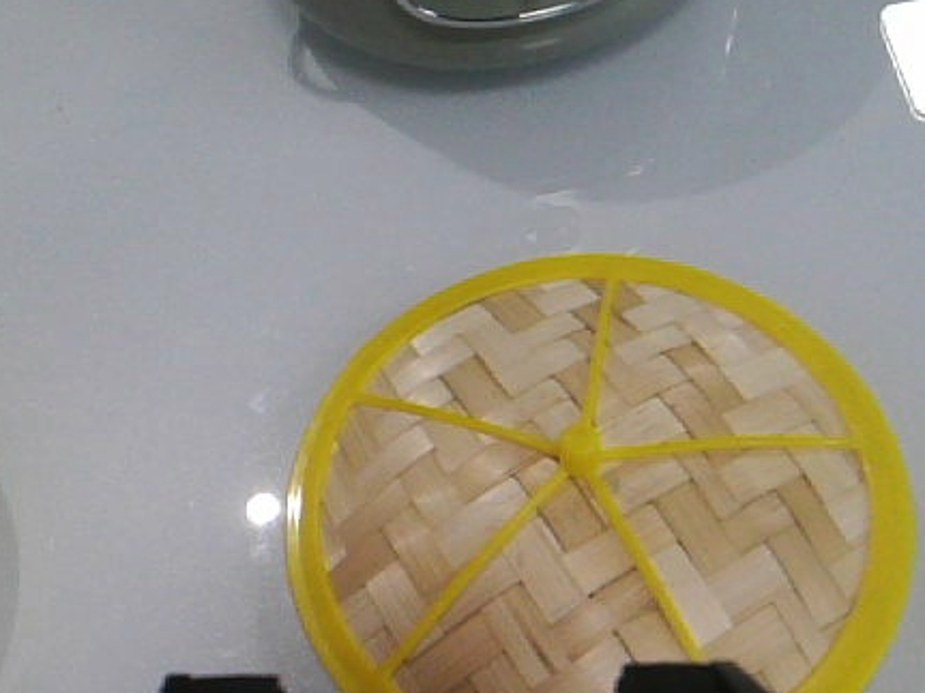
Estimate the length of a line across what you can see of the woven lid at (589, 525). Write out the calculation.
True span ≈ 21.9 cm
Endpoints: (311, 637), (879, 410)
Apparent span = √((879 − 311)² + (637 − 410)²) = 612 px
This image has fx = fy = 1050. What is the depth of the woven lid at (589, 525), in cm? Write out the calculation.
Distance from the camera = focal length × true span / apparent span = 1050 × 21.9 / 612 = 37.6 cm
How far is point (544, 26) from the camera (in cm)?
47.7
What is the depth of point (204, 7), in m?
0.59
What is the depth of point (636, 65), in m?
0.52
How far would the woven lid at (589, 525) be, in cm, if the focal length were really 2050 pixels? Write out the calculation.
Distance from the camera = focal length × true span / apparent span = 2050 × 21.9 / 612 = 73.4 cm
